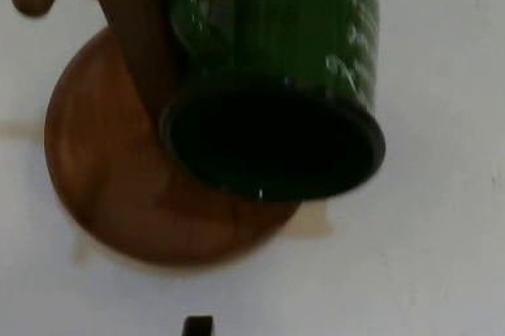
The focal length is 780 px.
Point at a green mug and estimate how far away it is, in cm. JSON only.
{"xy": [270, 120], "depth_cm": 35.9}
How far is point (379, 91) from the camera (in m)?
0.432
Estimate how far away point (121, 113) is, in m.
0.416
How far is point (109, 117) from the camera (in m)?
0.416
